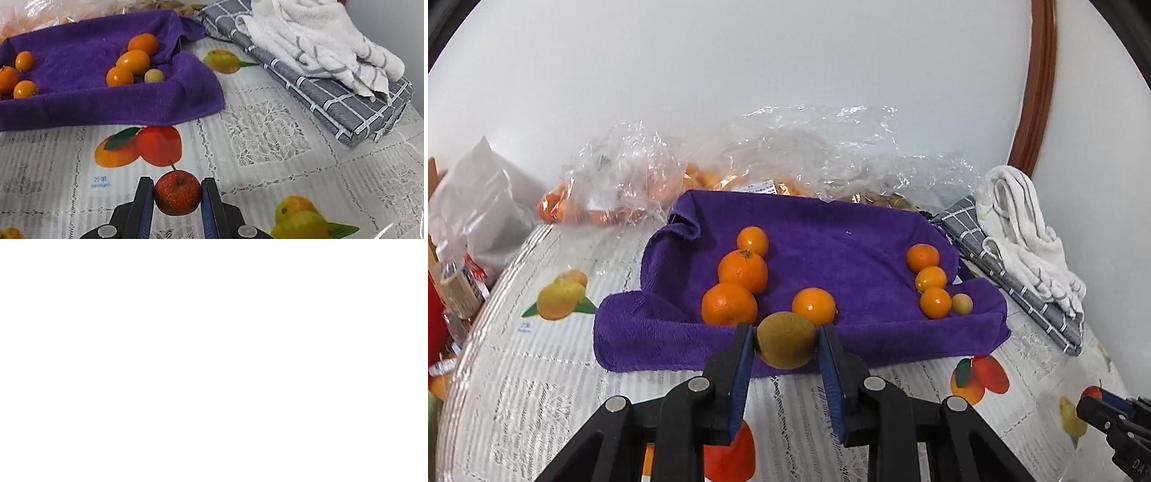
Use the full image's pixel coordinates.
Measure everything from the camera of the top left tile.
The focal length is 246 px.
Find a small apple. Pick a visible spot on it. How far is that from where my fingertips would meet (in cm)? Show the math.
Where the fingertips would meet: pixel (179, 190), depth: about 12.9 cm
Small apple: pixel (177, 192), depth: about 10.9 cm
Ahead = object depth - fingertip depth = 10.9 - 12.9 = -2.0 cm
Right of the fingertips: about -0.1 cm
Down from the fingertips: about -0.4 cm
Distance = sqrt(ahead^2 + right^2 + down^2) = sqrt((-2.0)^2 + (-0.1)^2 + (-0.4)^2) = 2.0 cm
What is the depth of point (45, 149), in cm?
23.2
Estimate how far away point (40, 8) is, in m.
0.383
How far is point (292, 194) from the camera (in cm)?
18.5
